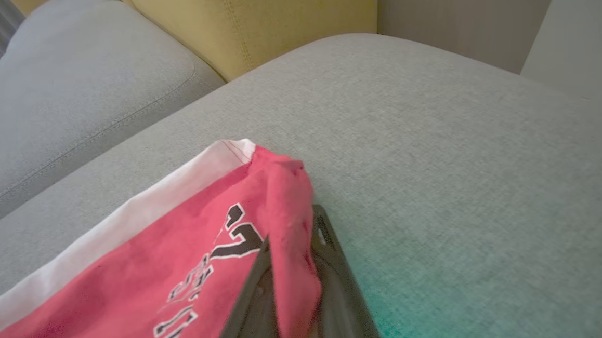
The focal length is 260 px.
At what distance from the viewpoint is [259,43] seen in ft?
1.360

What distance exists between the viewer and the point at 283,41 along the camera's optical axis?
41.8 centimetres

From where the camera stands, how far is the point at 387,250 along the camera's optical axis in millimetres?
127

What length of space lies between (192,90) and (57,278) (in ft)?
1.178

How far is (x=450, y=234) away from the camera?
4.92 inches

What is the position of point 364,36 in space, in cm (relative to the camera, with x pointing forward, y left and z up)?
(29.7, -7.0, 14.5)

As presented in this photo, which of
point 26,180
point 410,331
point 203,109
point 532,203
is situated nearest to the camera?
point 410,331

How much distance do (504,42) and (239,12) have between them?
1.348 feet

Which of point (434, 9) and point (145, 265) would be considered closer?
point (145, 265)

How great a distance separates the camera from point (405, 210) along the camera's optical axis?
0.139 meters

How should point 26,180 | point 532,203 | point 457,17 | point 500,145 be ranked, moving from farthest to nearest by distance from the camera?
point 457,17 > point 26,180 > point 500,145 > point 532,203

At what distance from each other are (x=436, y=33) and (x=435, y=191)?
437 millimetres

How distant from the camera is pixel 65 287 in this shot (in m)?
0.128

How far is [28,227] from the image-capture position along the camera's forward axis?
0.204m

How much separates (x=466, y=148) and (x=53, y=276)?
251 millimetres

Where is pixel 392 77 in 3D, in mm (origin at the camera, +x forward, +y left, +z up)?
(228, -78, 78)

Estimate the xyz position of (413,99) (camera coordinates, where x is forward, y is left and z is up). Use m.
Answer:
(0.200, -0.085, 0.052)

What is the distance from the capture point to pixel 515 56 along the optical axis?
1.408 feet

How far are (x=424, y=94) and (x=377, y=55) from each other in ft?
0.265

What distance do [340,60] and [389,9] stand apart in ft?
1.062

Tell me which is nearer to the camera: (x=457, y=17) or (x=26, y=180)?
(x=26, y=180)

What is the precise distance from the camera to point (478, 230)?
126 mm

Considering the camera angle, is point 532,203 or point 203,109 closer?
point 532,203
